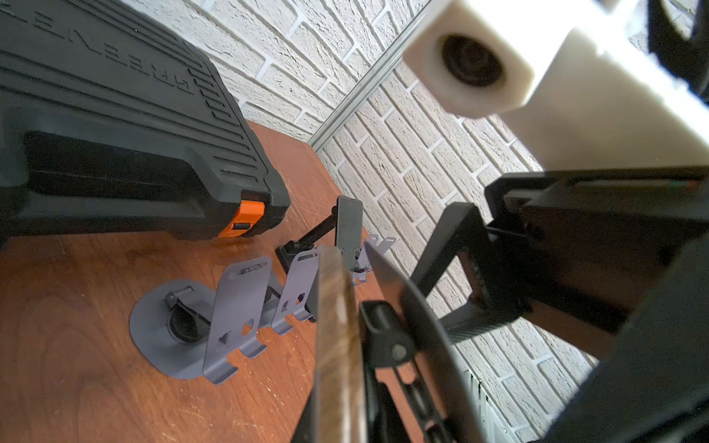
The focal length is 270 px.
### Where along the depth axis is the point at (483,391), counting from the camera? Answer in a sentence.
Measured from the camera, the point at (483,391) is 65.9 cm away.

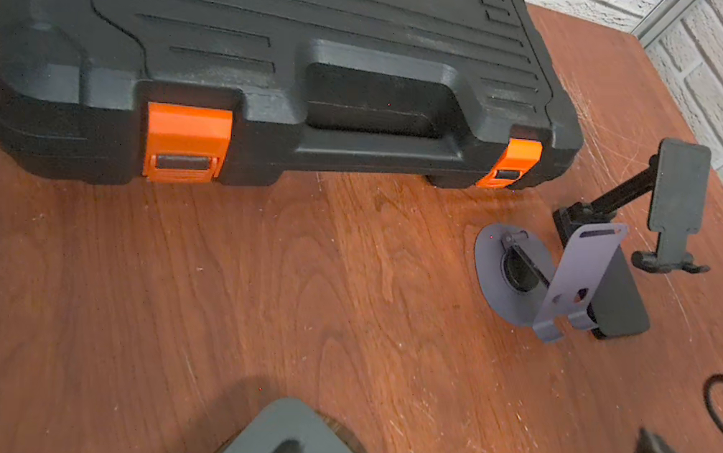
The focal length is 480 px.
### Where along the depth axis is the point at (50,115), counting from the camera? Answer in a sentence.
Measured from the camera, the point at (50,115) is 23.9 cm away.

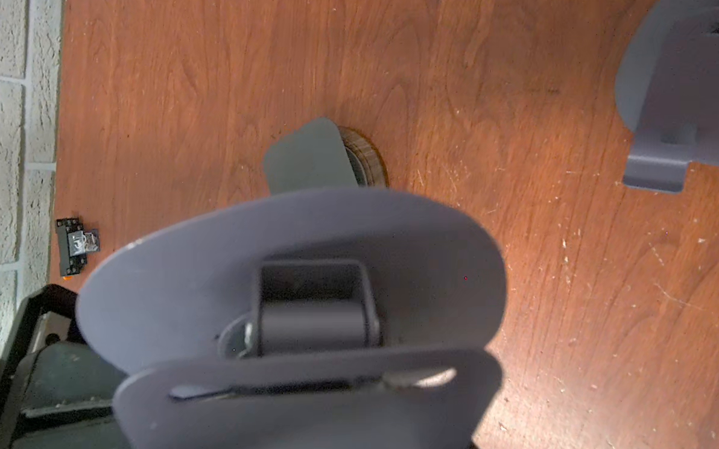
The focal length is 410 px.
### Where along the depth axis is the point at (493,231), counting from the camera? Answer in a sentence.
Measured from the camera, the point at (493,231) is 25.8 cm away.

